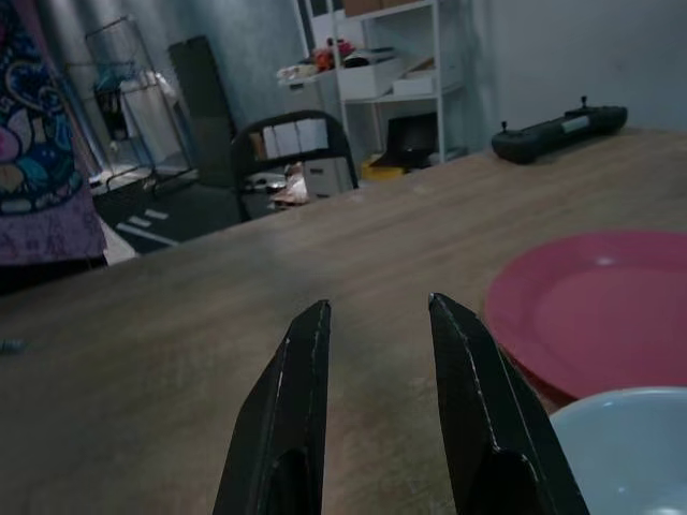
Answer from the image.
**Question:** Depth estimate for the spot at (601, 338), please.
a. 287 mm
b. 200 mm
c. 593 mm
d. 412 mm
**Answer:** a.

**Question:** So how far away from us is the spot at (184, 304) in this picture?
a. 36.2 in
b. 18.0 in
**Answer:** b.

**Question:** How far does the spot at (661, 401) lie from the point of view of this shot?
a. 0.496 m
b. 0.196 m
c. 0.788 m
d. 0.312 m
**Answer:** b.

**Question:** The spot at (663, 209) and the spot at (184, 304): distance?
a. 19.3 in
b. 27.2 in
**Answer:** a.

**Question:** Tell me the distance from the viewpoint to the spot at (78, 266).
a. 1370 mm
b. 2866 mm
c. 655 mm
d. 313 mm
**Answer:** c.

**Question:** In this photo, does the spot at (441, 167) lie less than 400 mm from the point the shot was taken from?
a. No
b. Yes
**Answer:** a.

